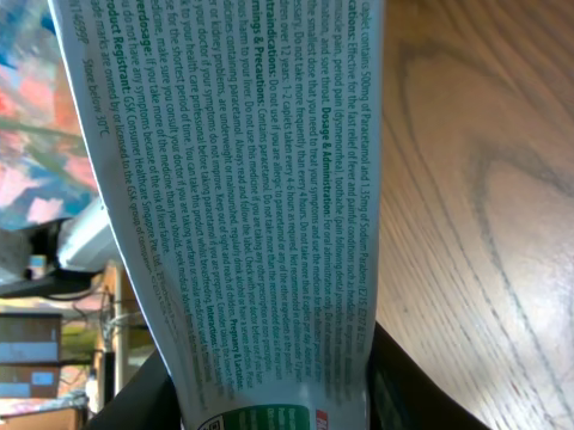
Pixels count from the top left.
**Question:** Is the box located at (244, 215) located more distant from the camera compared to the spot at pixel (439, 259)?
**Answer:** No

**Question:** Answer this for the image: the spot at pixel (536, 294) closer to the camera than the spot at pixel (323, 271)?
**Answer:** No

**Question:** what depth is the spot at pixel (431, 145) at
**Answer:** Around 282 mm

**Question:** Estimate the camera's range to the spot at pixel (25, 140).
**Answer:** Around 965 mm

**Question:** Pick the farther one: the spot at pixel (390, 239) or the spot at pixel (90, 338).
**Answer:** The spot at pixel (90, 338)

